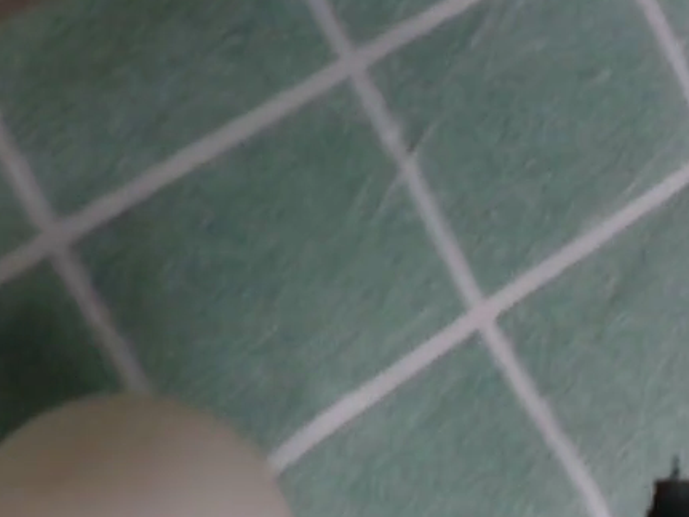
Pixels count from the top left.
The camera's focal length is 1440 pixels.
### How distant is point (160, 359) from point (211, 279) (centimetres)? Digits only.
1.3

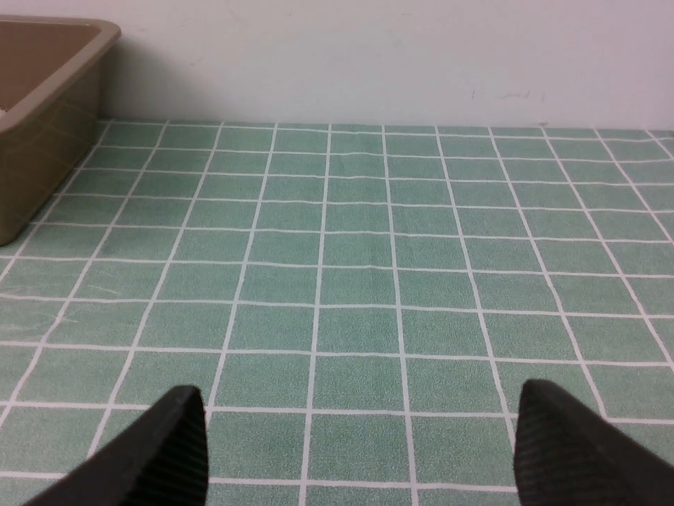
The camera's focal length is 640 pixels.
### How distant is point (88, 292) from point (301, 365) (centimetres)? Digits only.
14.1

